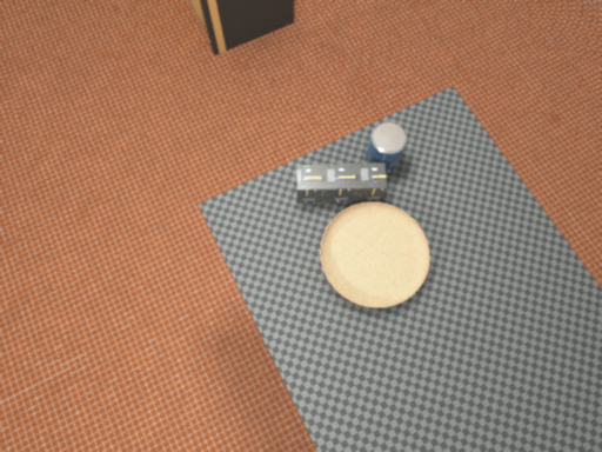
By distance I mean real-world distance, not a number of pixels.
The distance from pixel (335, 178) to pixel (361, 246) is 15.4 centimeters.
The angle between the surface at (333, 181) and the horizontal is 0°.
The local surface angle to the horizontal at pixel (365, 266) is 0°.
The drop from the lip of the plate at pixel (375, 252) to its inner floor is 2.2 centimeters.
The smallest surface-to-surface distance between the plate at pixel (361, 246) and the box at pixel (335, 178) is 1.3 centimeters.
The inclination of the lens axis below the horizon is 71°.
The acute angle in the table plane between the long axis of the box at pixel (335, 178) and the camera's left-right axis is 2°.
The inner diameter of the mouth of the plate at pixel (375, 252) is 22.2 centimeters.
